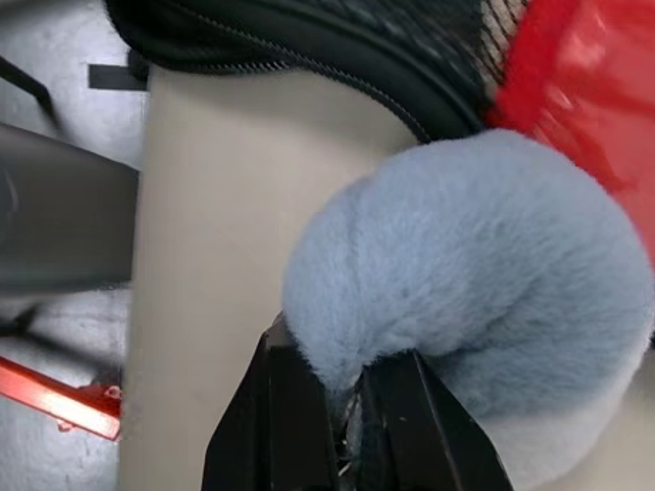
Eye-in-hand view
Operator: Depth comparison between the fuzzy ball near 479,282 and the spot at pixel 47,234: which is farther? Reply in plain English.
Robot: That would be the spot at pixel 47,234.
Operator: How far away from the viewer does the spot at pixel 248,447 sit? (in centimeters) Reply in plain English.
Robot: I'd say 6.5 centimetres.
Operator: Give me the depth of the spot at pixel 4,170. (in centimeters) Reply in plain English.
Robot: The spot at pixel 4,170 sits about 25.2 centimetres away.
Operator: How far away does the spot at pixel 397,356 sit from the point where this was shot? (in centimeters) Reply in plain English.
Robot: That's 7.7 centimetres.
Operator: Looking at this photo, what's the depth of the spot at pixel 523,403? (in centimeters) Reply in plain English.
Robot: It's 8.8 centimetres away.
